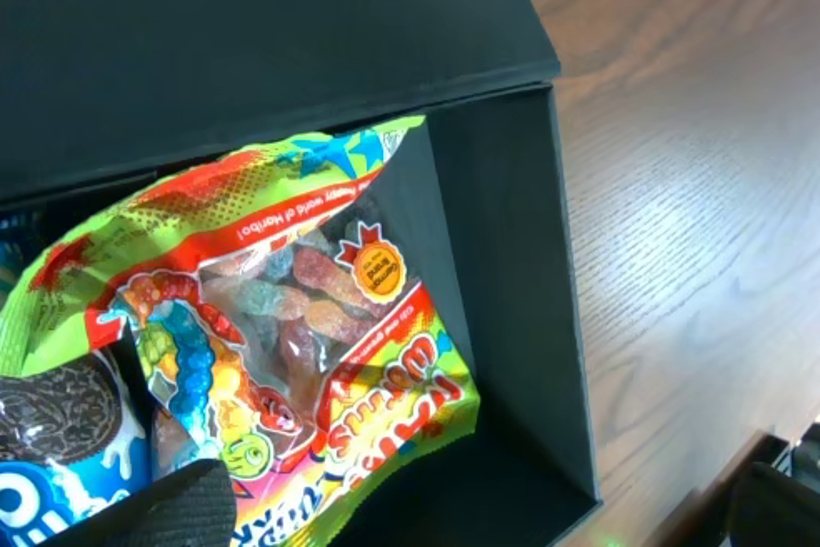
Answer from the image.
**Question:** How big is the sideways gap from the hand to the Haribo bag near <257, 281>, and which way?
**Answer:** 7.1 centimetres to the left

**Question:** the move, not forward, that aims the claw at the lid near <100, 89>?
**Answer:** 7.3 centimetres to the left; 6.3 centimetres up

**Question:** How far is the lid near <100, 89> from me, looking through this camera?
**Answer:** 10.6 centimetres

